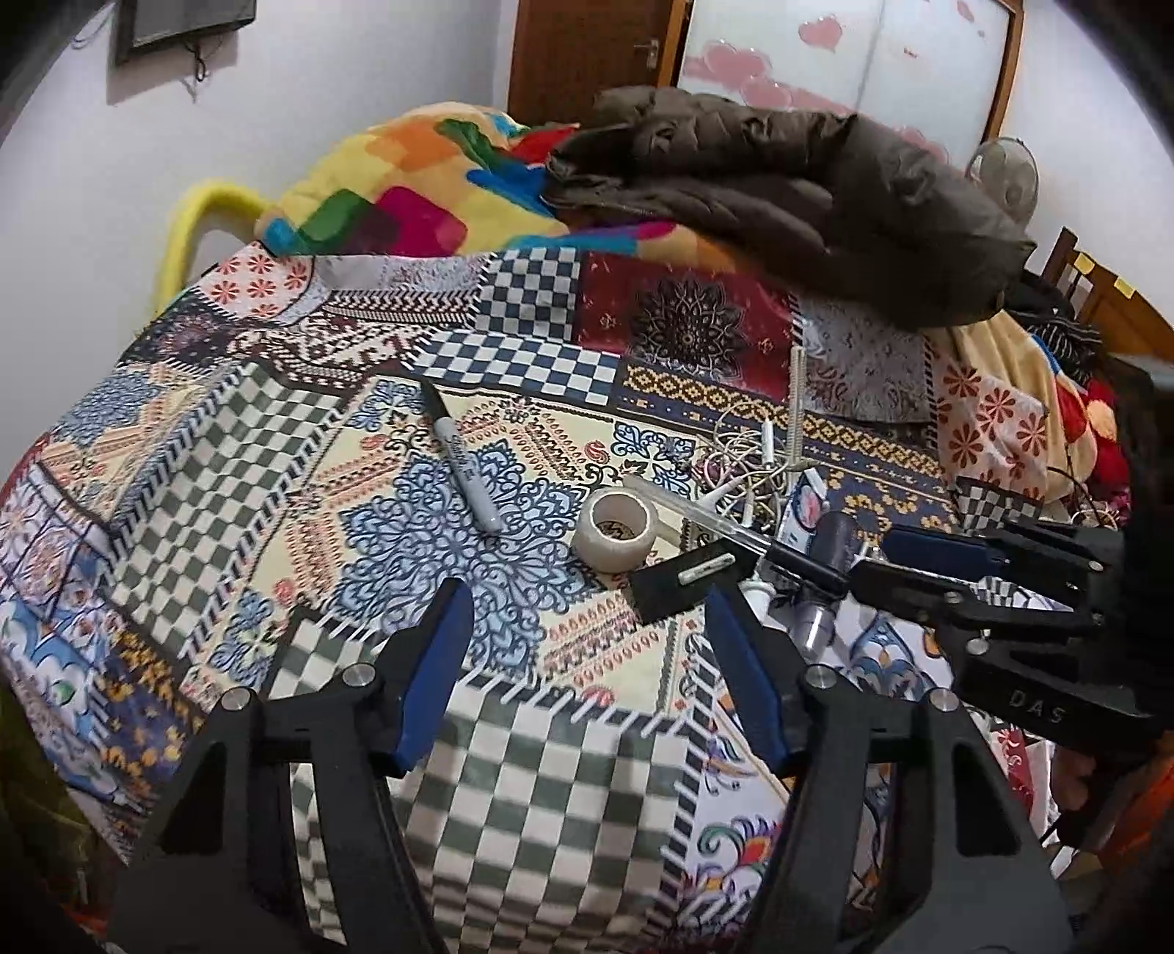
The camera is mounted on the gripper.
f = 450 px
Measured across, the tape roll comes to 1.4 in.
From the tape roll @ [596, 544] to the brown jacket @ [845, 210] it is 13.8 in.
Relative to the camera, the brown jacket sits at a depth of 11.6 in.
